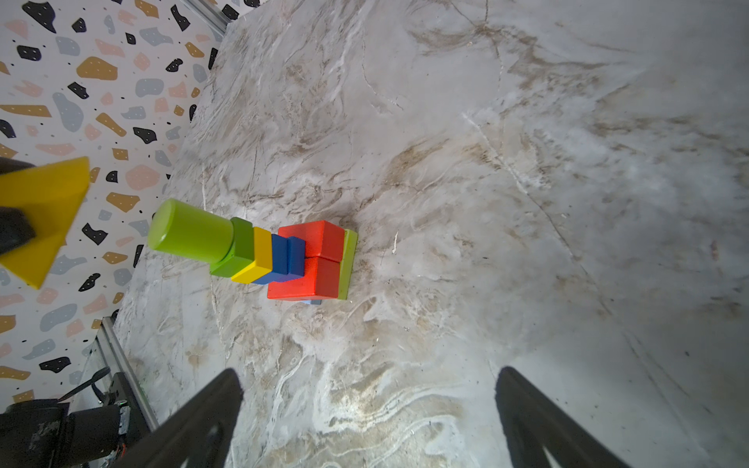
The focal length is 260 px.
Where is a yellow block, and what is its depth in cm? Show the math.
Position in the image: (258, 268)
Edge pixels: (247, 283), (269, 232)
Apparent span = √((269 − 247)² + (283 − 232)²) = 56 px
Actual span ≈ 4.0 cm
Depth = focal length × actual span ÷ apparent span = 260 × 4.0 ÷ 56 = 18.6 cm
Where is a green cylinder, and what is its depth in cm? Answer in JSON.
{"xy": [188, 233], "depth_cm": 15.4}
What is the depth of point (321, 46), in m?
0.380
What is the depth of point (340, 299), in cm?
23.5
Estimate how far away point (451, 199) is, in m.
0.211
